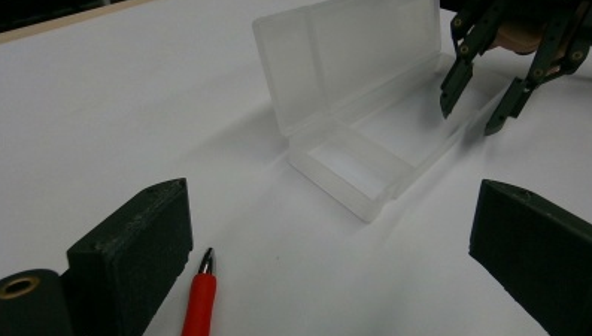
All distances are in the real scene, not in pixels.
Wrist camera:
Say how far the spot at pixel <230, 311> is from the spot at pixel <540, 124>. 29.3 centimetres.
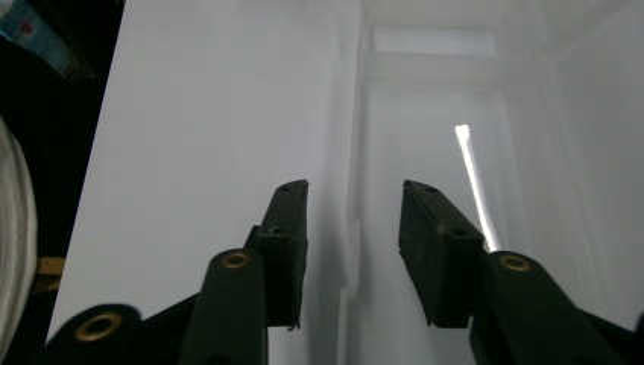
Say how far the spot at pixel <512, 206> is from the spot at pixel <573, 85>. 7.1 centimetres.
